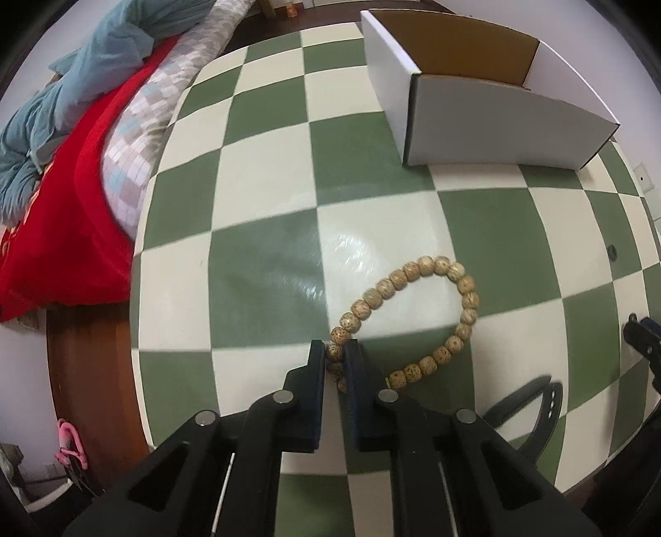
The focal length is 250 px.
the open white box at x=488, y=95 or the spot at x=465, y=214 nearer to camera
The open white box at x=488, y=95.
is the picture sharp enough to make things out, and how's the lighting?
it's fairly clear and evenly lit, with a bit of glare on the tabletop.
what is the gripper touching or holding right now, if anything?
its fingertips are right at the string of beads, but it's hard to tell if they're actually gripping it.
How much more depth does the spot at x=234, y=275 have than the spot at x=234, y=441? [centimeters]
9 cm.
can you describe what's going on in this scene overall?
a dark two-fingered gripper reaches over a table with a green and cream checkered surface, where a loop of tan beads lies near an open white box. off to the left there's a heap of bedding or fabric in red, blue and a pale pattern, above a reddish-brown floor.
